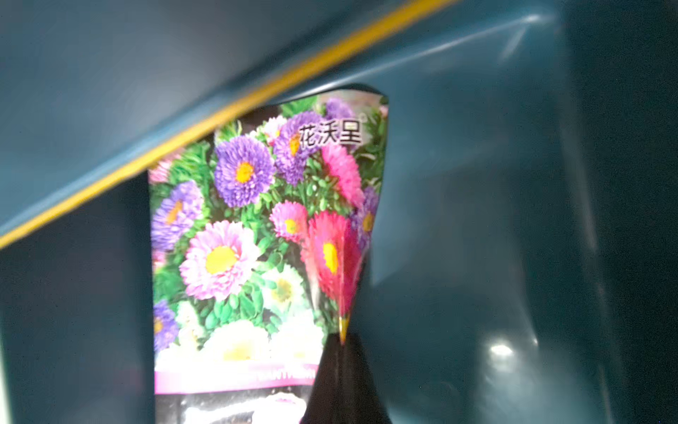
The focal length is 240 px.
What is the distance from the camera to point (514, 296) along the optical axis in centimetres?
9.0

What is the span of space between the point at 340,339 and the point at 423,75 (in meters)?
0.101

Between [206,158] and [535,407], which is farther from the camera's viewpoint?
[206,158]

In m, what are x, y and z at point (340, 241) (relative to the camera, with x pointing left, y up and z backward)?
(0.000, -0.012, -0.101)

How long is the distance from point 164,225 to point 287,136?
0.086 metres

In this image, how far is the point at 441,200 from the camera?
0.097 metres

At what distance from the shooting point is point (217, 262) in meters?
0.125

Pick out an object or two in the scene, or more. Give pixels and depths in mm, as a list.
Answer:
- flat pink-and-purple flower-printed seed packet (257, 239): 119 mm

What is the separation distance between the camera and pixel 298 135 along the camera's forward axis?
0.368ft

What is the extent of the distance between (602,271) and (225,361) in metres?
0.163

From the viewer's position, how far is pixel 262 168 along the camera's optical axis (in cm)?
11.7

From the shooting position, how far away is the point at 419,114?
0.320 feet

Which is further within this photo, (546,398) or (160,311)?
(160,311)

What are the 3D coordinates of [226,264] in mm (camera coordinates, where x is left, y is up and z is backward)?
(59, -26, -123)

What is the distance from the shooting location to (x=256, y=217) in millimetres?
119

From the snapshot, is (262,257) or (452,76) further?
(262,257)

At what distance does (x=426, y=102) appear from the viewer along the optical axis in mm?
96
